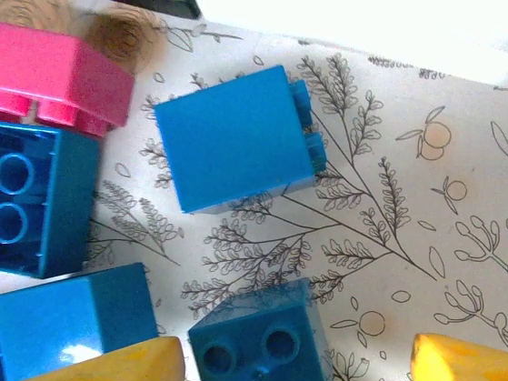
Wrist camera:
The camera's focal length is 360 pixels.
Which way would you flick the pink lego seen at [82, 91], right or left from the camera's view, to widen its gap to the blue lego seen at [237, 145]? Answer: left
To pass between the blue lego seen at [237, 145] and the blue brick seen at [57, 325] without going around either, which side of the blue brick seen at [57, 325] should the fingers skim past, right or left? Answer: right
Splitting the photo down the middle, which half would be wrong to throw away if the blue brick seen at [57, 325] is needed, left or right? Answer: left
